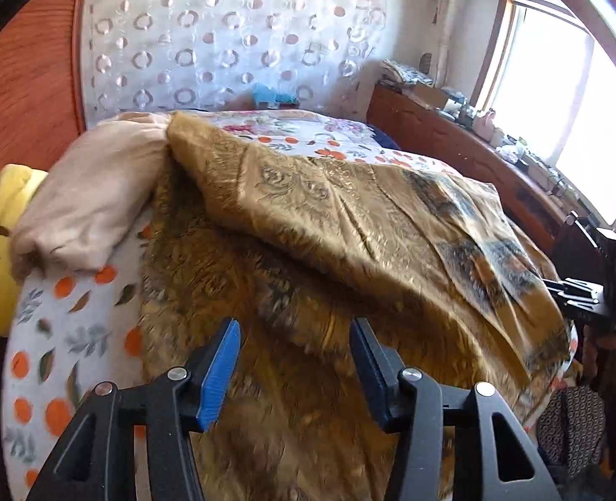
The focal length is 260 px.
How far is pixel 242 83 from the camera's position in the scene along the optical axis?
5.166ft

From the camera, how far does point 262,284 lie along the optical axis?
0.508 ft

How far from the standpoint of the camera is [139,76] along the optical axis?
3.991 feet

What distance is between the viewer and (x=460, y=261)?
0.769ft

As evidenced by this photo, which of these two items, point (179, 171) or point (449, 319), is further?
point (179, 171)

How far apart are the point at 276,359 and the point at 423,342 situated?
0.089m

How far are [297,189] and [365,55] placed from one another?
6.921ft

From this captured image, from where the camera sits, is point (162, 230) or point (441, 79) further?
point (441, 79)

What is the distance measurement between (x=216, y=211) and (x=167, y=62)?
186.2 cm

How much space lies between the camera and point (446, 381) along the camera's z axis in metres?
0.124

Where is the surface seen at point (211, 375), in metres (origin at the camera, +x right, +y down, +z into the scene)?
(-0.030, 0.039, 0.071)

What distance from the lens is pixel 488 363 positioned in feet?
0.504

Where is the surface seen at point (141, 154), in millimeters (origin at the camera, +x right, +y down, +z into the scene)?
(-145, -87, 186)

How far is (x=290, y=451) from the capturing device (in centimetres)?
10.1

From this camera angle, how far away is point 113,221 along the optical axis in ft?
0.504

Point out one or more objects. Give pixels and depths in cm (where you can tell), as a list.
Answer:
- beige cloth (88, 205): 14.0 cm
- bed (67, 315)

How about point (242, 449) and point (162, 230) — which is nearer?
point (242, 449)

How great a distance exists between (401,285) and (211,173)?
0.494ft
